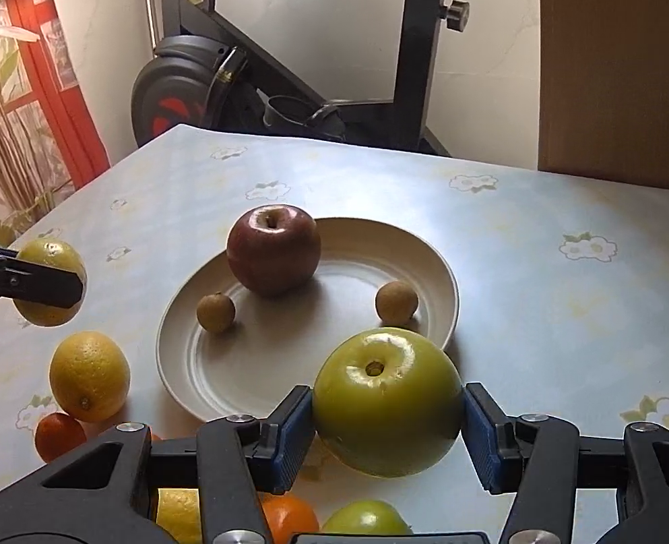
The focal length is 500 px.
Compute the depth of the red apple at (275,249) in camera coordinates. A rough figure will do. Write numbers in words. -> Thirty-three centimetres
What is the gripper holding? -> A green apple
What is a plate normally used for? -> A plate is normally used for holding or serving food.
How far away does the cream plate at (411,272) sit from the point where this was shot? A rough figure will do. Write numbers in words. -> Thirty-five centimetres
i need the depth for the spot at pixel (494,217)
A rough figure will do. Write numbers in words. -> Forty centimetres
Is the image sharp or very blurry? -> Fairly sharp
